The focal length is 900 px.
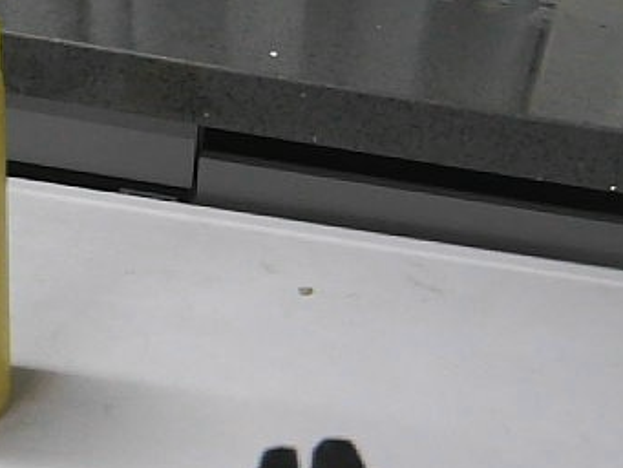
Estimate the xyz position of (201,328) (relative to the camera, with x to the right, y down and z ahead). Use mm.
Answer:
(-57, 49, 464)

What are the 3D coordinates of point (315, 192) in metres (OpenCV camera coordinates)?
(0.002, -0.027, 0.594)

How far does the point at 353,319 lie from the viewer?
492 mm

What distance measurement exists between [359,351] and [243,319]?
6.4 cm

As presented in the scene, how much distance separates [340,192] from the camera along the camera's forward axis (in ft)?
1.945

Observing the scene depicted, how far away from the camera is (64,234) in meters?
0.532

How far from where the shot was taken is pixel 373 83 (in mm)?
564

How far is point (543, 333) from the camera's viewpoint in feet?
1.662

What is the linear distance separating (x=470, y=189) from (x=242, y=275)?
0.587 ft

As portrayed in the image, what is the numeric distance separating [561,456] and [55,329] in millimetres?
249

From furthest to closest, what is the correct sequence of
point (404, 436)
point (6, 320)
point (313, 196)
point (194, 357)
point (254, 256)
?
1. point (313, 196)
2. point (254, 256)
3. point (194, 357)
4. point (404, 436)
5. point (6, 320)

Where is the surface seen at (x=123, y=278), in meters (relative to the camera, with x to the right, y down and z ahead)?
(-0.104, 0.025, 0.496)

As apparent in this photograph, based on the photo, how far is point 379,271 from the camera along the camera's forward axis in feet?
1.792

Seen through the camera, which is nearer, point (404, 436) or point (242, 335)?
point (404, 436)

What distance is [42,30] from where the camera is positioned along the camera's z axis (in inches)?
22.13

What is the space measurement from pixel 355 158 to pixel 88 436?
292 millimetres

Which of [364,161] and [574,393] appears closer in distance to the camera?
[574,393]

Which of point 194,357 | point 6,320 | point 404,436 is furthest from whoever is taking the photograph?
point 194,357

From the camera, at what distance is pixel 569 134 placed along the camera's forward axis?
54.7 cm

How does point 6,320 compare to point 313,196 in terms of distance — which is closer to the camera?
point 6,320

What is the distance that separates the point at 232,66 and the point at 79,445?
26.8 centimetres

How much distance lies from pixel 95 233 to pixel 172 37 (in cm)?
14.3

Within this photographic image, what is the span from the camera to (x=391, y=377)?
0.447 metres
